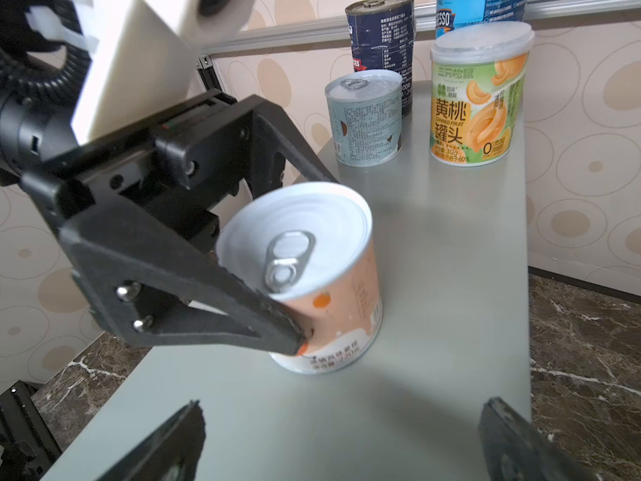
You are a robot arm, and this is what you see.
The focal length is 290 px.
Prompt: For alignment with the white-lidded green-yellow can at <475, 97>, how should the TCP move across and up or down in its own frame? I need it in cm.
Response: 10.6 centimeters to the right, 8.9 centimeters up

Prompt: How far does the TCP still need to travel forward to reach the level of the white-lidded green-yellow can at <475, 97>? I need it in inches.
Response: ~7.4 inches

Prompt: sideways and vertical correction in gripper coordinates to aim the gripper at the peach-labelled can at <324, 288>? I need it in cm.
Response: 0.6 centimeters to the left, 2.6 centimeters up

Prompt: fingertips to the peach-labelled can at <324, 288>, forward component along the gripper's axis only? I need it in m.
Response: ~0.032 meters

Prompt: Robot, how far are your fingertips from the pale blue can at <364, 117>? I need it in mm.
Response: ~236 millimeters

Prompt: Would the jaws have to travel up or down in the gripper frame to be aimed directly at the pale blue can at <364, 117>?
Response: up

